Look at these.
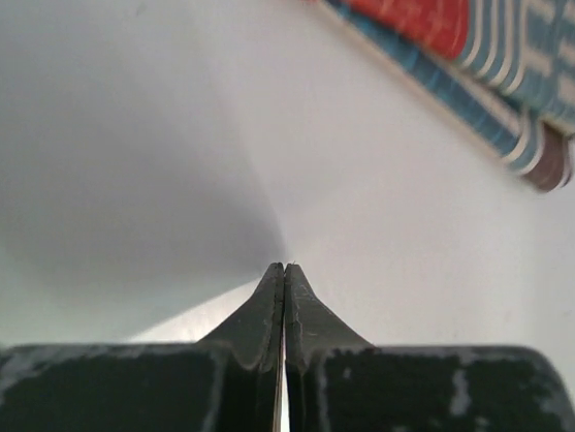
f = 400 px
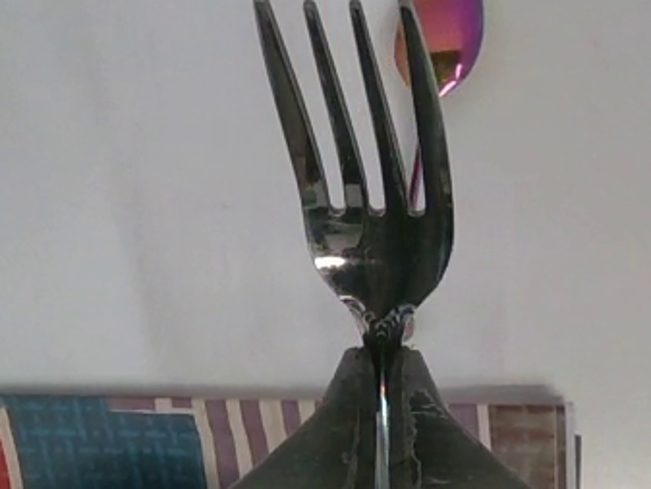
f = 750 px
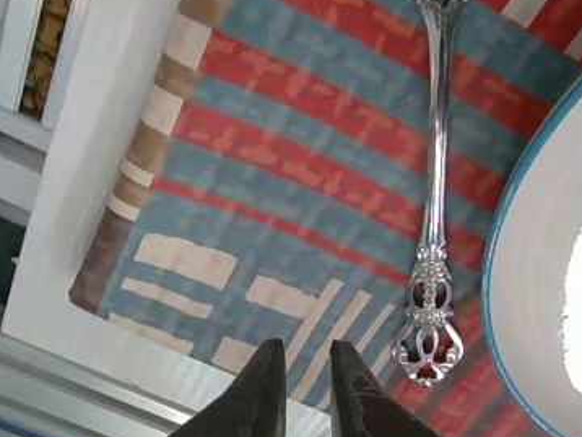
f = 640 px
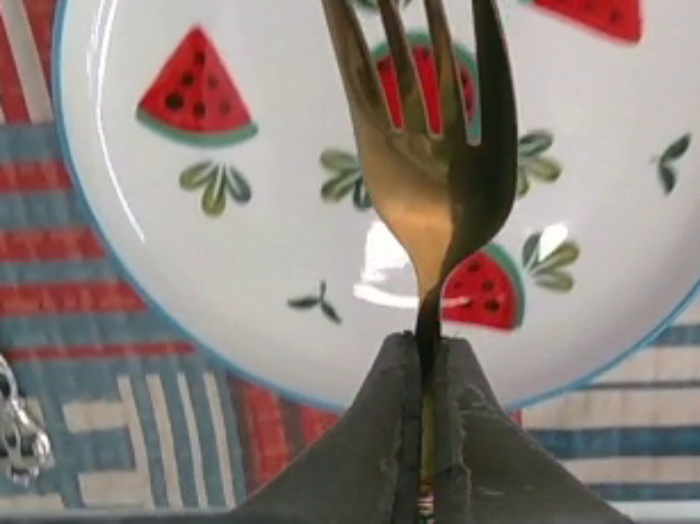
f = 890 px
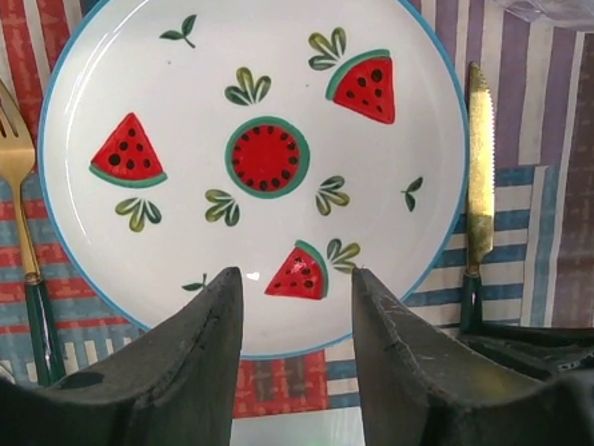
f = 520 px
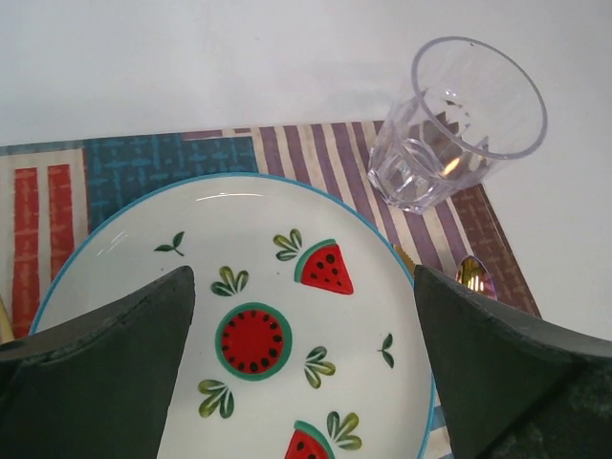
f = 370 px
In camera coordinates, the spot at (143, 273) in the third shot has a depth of 215 mm.
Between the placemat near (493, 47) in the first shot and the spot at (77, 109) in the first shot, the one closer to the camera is the spot at (77, 109) in the first shot.
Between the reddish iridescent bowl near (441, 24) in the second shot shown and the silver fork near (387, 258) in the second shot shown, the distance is 192 mm.
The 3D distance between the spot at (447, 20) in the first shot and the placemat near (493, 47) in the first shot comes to 31 mm.
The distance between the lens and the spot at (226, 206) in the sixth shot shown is 228 mm.
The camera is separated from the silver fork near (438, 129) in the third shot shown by 179 mm.
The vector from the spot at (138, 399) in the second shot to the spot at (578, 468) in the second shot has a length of 213 mm.
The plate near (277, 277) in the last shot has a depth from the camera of 223 mm.
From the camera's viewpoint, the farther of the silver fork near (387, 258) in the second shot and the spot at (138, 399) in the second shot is the spot at (138, 399) in the second shot.
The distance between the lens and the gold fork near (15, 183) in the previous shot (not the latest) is 258 mm.
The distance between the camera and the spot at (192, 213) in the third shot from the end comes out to 291 mm.
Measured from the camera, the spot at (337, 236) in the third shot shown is 207 mm away.
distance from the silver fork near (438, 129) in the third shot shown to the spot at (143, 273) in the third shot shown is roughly 107 mm
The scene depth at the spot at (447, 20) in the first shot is 150 mm.
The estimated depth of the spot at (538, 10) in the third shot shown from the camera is 160 mm.
